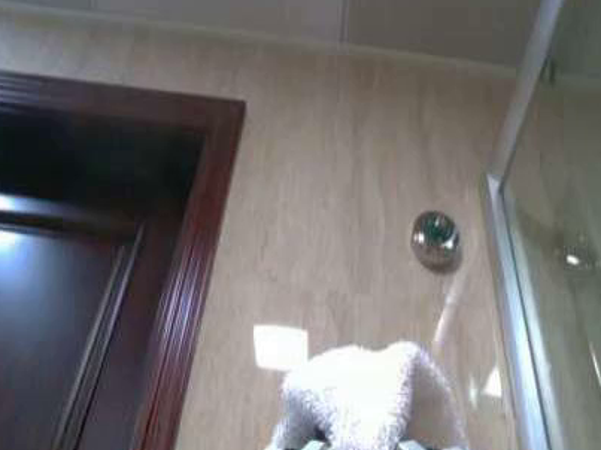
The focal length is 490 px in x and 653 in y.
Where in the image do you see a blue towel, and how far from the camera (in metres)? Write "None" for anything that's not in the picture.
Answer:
None
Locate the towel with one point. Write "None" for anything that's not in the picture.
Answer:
(364, 397)
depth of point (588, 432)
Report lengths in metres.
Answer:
0.654
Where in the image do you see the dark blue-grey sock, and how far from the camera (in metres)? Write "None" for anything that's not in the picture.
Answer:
None
